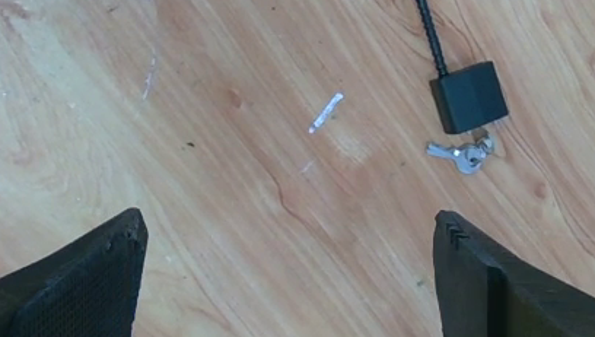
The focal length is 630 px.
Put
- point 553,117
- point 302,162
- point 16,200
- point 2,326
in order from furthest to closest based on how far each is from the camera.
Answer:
point 553,117 → point 302,162 → point 16,200 → point 2,326

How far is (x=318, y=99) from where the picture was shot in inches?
12.76

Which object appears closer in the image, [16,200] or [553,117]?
[16,200]

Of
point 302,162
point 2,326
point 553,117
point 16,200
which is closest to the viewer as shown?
point 2,326

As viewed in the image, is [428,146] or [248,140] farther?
[428,146]

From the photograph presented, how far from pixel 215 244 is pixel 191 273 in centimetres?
1.8

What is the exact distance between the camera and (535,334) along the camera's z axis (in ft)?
0.269

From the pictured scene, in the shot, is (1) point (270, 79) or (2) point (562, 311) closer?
(2) point (562, 311)

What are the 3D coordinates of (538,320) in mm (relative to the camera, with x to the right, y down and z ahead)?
(32, 20, 83)

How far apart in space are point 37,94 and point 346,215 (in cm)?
16.3

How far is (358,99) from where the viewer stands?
1.080 ft

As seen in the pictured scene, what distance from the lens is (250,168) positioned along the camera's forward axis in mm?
319

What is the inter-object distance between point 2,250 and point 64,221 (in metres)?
0.030

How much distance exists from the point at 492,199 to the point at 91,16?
23.2 centimetres

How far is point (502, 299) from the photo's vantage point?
96mm

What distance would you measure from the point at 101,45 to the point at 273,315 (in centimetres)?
15.9

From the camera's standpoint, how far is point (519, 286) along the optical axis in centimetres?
9.7

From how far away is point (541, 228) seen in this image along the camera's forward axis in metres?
0.361

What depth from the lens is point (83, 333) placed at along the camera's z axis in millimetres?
111

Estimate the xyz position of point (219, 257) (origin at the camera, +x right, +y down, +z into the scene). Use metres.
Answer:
(-0.039, 0.044, 0.320)

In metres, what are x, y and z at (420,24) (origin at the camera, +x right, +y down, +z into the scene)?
(0.067, -0.078, 0.333)

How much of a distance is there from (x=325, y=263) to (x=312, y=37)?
0.118 metres

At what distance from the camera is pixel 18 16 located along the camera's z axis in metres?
0.289
